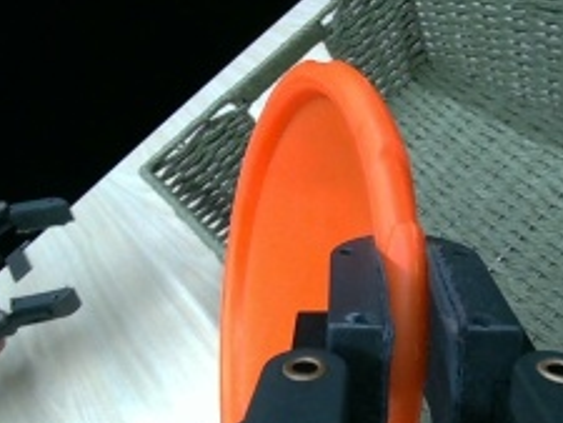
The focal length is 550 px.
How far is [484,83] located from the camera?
1.460 feet

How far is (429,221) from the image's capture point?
0.39m

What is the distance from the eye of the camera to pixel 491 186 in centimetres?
38.6

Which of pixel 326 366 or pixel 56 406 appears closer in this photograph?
pixel 326 366

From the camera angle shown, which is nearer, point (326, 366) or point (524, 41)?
point (326, 366)

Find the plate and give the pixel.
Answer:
[316,229]

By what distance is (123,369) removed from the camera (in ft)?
1.52

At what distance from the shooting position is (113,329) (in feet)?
1.62

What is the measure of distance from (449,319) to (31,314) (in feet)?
1.22

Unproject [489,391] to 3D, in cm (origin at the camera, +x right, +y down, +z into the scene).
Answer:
(2.9, 2.5, 7.2)

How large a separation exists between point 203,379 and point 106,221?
24.5 cm

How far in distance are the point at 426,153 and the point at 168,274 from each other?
0.823 feet

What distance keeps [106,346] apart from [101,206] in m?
0.18

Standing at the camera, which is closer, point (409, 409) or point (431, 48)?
point (409, 409)

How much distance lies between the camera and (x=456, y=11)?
1.336ft

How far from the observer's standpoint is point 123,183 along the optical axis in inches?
24.39

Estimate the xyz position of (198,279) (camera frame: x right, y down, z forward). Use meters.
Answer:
(-0.070, 0.059, 0.481)

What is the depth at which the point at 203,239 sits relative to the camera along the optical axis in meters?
0.33
